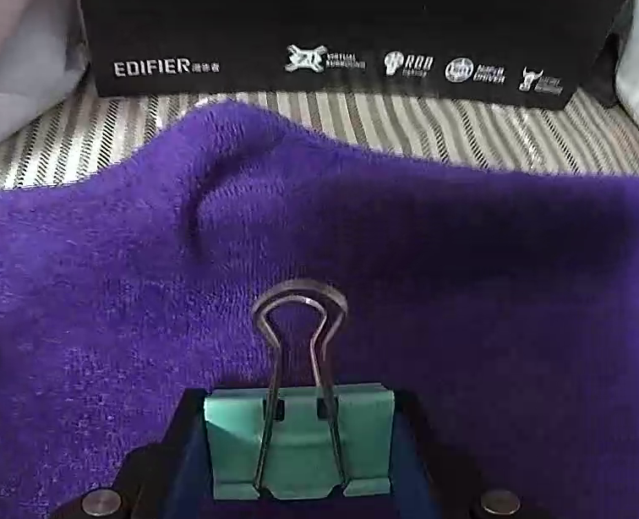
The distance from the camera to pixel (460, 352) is 14 cm.
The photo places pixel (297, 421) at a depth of 11 cm.
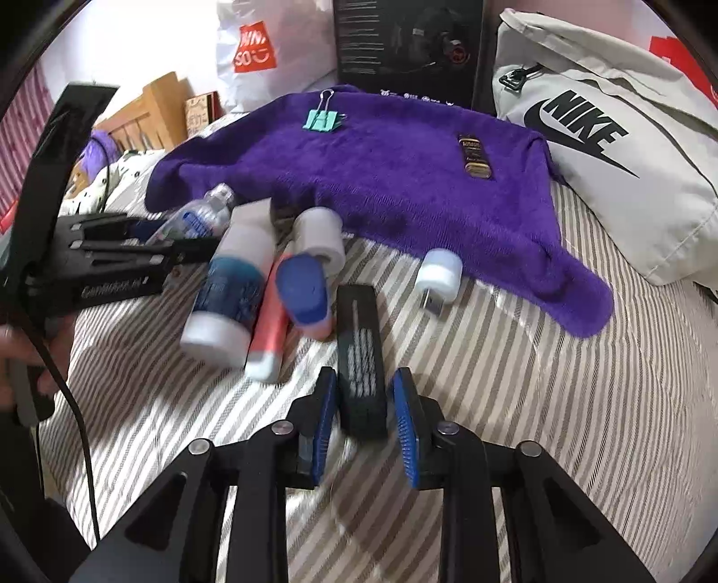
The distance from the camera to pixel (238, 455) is 6 cm.
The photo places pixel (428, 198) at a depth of 19 cm.
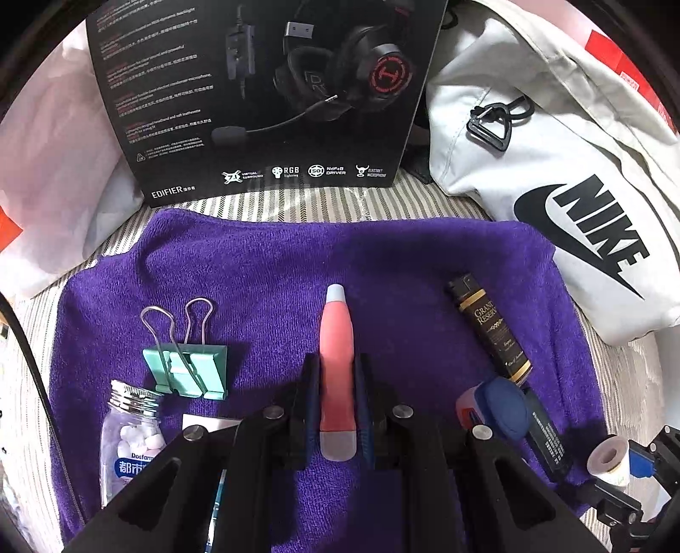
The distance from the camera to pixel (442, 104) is 14 cm.
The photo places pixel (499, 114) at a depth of 12 cm.
